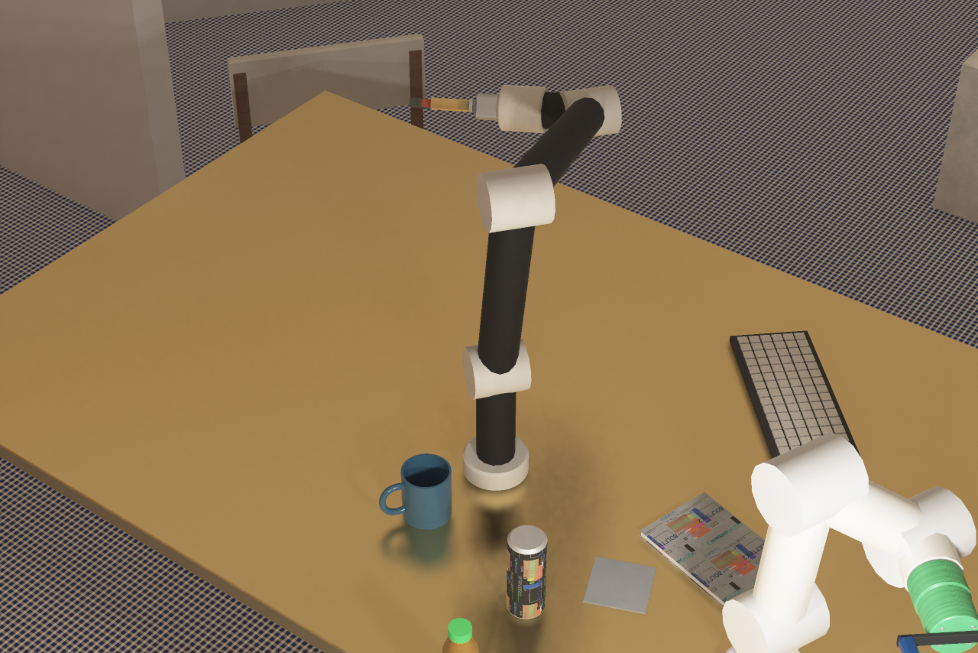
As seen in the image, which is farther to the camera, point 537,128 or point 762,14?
point 762,14

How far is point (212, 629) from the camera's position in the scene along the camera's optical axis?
10.866 ft

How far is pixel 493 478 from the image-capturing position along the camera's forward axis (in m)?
2.385

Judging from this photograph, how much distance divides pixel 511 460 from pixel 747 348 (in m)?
0.480

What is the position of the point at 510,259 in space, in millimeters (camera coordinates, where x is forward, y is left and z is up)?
(2090, -28, 86)

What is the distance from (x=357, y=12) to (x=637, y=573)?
346.2 cm

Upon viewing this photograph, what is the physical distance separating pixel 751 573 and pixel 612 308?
2.073 feet

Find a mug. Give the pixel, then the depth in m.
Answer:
(422, 492), 2.297 m

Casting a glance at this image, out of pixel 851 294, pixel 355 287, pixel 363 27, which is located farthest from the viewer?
pixel 363 27

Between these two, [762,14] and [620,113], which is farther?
[762,14]

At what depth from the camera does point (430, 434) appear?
2.501m

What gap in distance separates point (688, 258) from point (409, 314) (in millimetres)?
510

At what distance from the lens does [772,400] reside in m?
2.545

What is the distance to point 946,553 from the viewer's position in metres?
1.875

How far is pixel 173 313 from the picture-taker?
8.976 ft

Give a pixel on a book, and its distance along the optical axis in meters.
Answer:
(708,547), 2.303 meters

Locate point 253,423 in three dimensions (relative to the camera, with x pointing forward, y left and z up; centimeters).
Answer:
(252.1, 36.4, -14.9)

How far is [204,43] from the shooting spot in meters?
5.216

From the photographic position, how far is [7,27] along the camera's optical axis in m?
4.277
